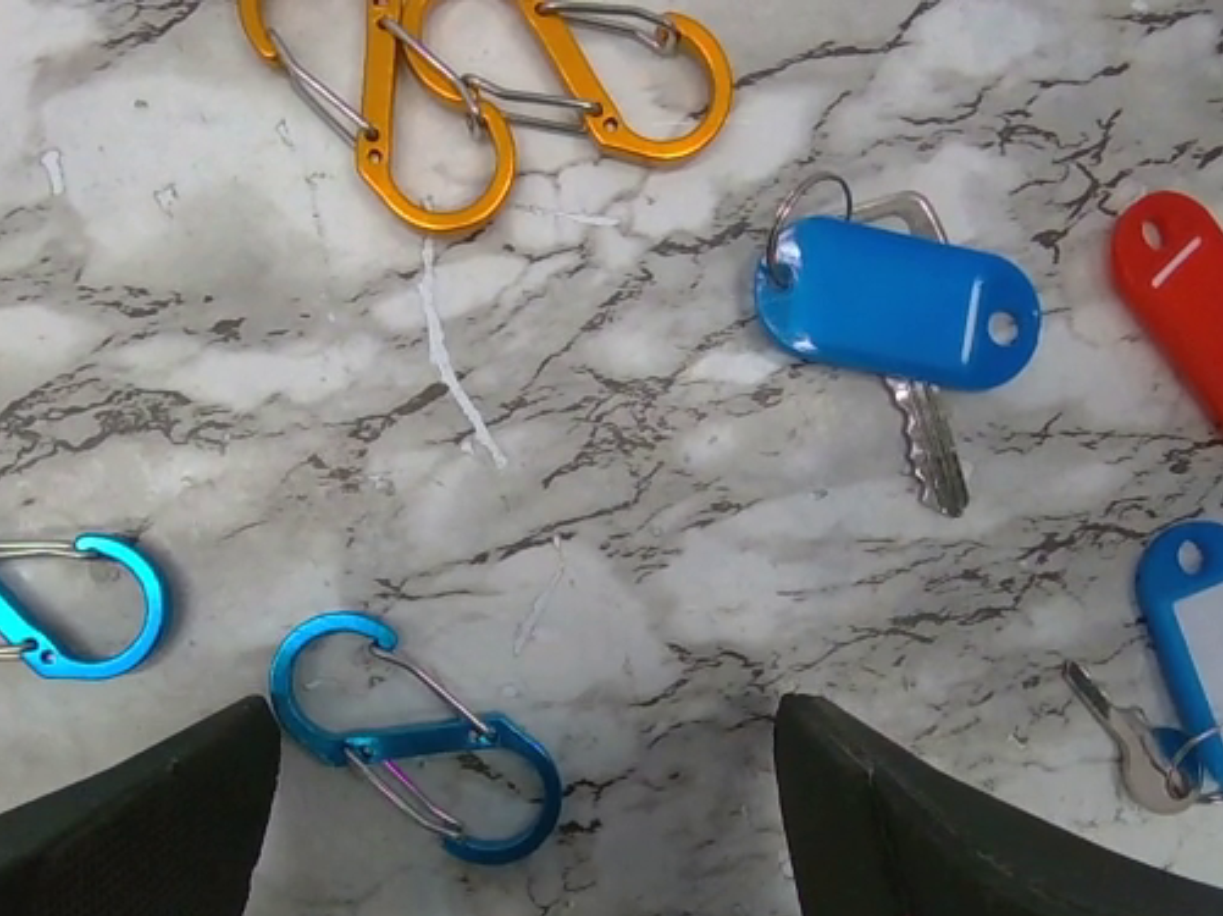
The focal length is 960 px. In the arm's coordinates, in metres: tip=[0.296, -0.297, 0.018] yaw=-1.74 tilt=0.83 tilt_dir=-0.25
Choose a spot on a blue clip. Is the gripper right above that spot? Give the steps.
Blue clip: pixel (413, 736)
Where the gripper would land: (524, 711)
Error right in the picture ≈ -0.018 m
Error up in the picture ≈ -0.003 m
Picture right, in the arm's axes = (cos(yaw), sin(yaw)) = (cos(-1.74), sin(-1.74)) = (-0.168, -0.986)
Picture up, in the arm's axes = (-sin(yaw), cos(yaw)) = (0.986, -0.168)
Move = error right · picture right + error up · picture up = -0.018 · (-0.168, -0.986) + (-0.003) · (0.986, -0.168) = (0.000, 0.018) m
Target = tip + move = (0.296, -0.297) + (0.000, 0.018) = (0.296, -0.279) m
Length of the move = √(0.000² + 0.018²) = 0.018 m
Lined up (within 0.02 m)? 0.018 < 0.02, so yes
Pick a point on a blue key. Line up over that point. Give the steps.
Blue key: pixel (899, 301)
Where the gripper would land: (524, 711)
Error right in the picture ≈ 0.059 m
Error up in the picture ≈ 0.065 m
Picture right, in the arm's axes = (cos(yaw), sin(yaw)) = (cos(-1.74), sin(-1.74)) = (-0.168, -0.986)
Picture up, in the arm's axes = (-sin(yaw), cos(yaw)) = (0.986, -0.168)
Move = error right · picture right + error up · picture up = 0.059 · (-0.168, -0.986) + 0.065 · (0.986, -0.168) = (0.054, -0.069) m
Target = tip + move = (0.296, -0.297) + (0.054, -0.069) = (0.350, -0.366) m
Length of the move = √(0.054² + (-0.069)²) = 0.088 m
Lined up to begin with (within 0.02 m)? 0.088 ≥ 0.02, so no
